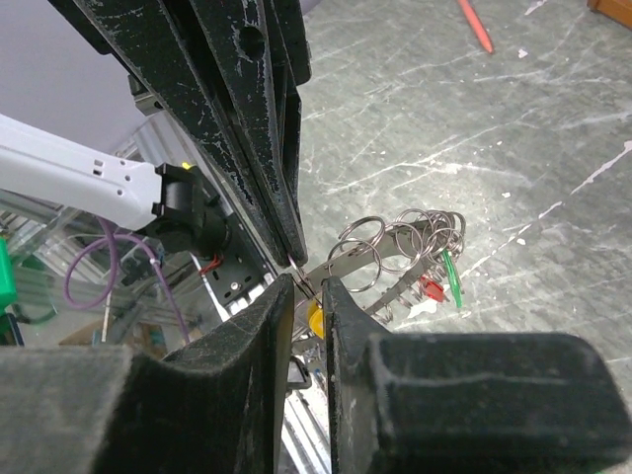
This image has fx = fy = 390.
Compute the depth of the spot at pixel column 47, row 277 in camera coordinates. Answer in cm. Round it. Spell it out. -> seventy-two centimetres
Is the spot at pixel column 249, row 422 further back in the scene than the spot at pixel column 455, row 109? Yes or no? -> no
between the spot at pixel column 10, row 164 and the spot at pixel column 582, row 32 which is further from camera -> the spot at pixel column 582, row 32
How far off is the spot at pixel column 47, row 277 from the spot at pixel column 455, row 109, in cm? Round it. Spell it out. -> seventy-six centimetres
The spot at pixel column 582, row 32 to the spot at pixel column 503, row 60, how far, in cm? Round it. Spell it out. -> ten centimetres
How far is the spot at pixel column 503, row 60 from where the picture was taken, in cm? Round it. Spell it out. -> fifty-one centimetres
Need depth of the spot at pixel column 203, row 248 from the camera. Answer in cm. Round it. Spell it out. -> fifty-one centimetres
